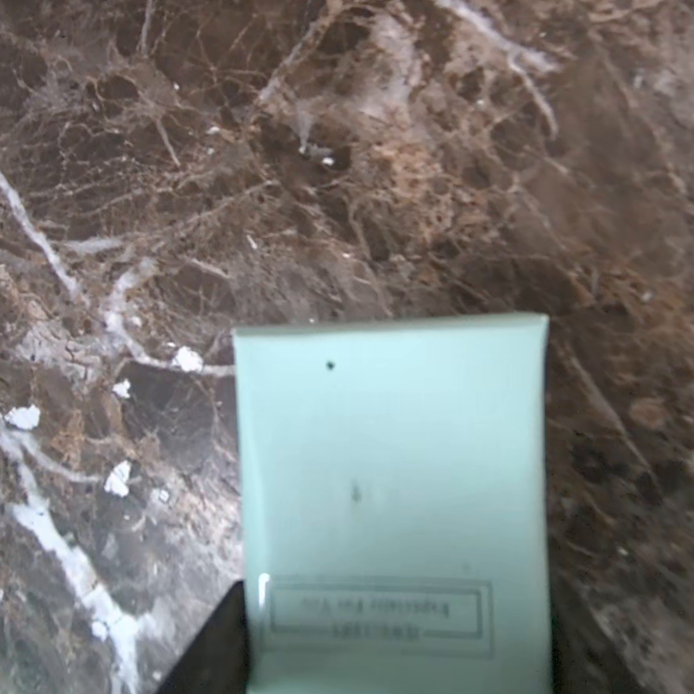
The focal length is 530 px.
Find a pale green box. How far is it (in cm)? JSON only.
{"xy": [393, 505], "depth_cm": 7.8}
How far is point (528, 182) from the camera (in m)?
0.148
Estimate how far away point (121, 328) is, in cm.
16.6
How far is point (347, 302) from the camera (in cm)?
15.3
